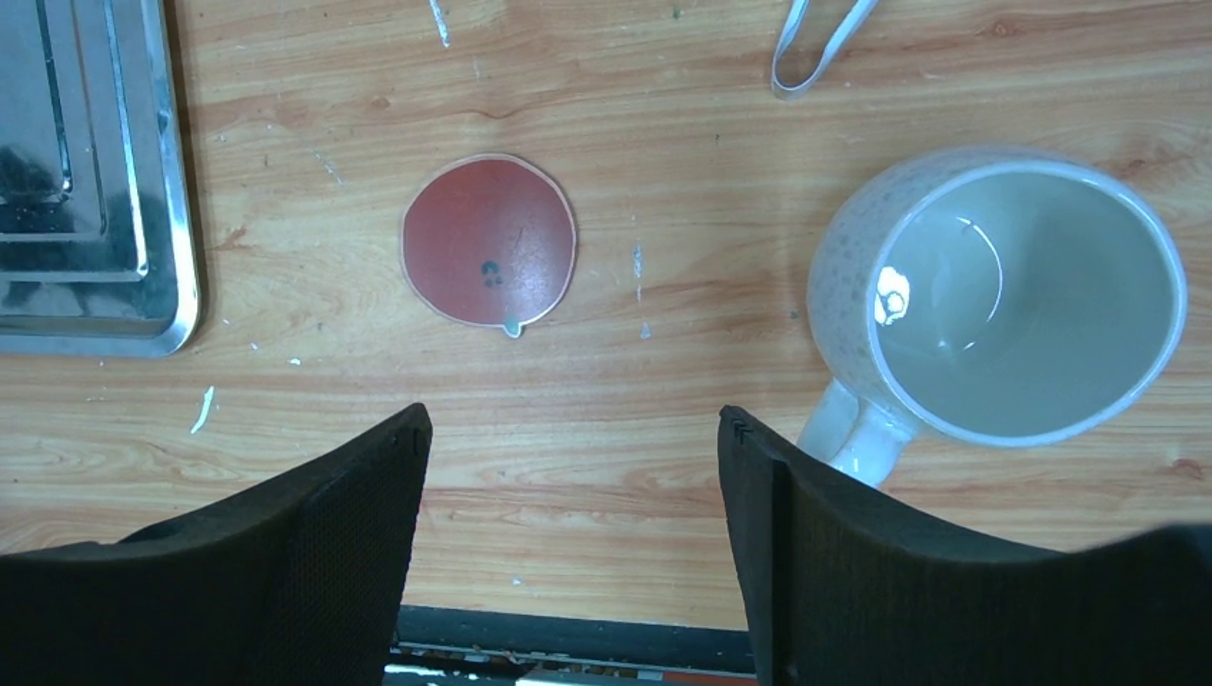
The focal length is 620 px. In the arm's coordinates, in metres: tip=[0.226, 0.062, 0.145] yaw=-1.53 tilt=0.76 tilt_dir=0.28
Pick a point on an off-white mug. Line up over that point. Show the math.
Off-white mug: at (999, 282)
Going straight down, the gripper lands at: (654, 342)
Offset right in the image ≈ 0.136 m
Offset up in the image ≈ 0.028 m
Image right, in the arm's axes = (cos(yaw), sin(yaw)) = (cos(-1.53), sin(-1.53)) = (0.041, -0.999)
Image up, in the arm's axes = (-sin(yaw), cos(yaw)) = (0.999, 0.041)
Move = offset right * image right + offset up * image up = 0.136 * (0.041, -0.999) + 0.028 * (0.999, 0.041) = (0.034, -0.135) m
Goal = tip + move = (0.226, 0.062) + (0.034, -0.135) = (0.260, -0.073) m
Distance to move = sqrt(0.034^2 + (-0.135)^2) = 0.139 m
Already lined up (within 0.02 m)? 0.139 >= 0.02, so no
